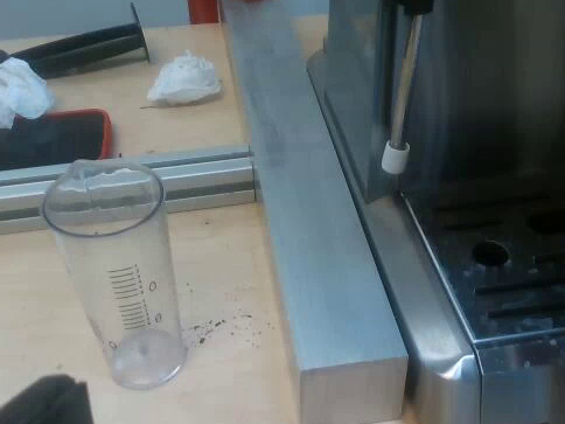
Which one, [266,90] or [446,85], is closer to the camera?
[446,85]

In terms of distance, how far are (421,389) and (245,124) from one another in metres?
0.232

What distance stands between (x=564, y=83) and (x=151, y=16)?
0.479m

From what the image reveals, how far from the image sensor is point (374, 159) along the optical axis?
381 mm

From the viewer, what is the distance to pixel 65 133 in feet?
1.714

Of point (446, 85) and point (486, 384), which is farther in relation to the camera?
point (446, 85)

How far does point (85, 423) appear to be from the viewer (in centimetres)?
11.6

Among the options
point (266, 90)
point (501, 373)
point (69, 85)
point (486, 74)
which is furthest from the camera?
point (69, 85)

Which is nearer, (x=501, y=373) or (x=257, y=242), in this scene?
(x=501, y=373)

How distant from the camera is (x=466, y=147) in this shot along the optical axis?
15.03 inches

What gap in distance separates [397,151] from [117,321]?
0.164m

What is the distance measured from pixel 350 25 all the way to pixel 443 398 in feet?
0.702

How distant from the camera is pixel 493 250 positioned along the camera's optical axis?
14.19 inches

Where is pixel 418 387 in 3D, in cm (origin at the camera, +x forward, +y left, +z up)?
(32.3, -6.3, -8.1)

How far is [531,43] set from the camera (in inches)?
13.67

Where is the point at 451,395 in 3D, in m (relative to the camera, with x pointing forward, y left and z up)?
(0.311, -0.075, -0.082)

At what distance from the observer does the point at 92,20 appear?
755 mm

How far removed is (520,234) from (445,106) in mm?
76

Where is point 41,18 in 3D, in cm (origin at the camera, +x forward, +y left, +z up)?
(76.9, 25.3, 20.3)

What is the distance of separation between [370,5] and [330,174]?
0.103m

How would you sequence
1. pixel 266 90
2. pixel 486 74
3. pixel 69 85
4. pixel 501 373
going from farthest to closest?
1. pixel 69 85
2. pixel 266 90
3. pixel 486 74
4. pixel 501 373

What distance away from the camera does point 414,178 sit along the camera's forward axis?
1.278 ft

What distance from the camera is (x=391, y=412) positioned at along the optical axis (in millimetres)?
341
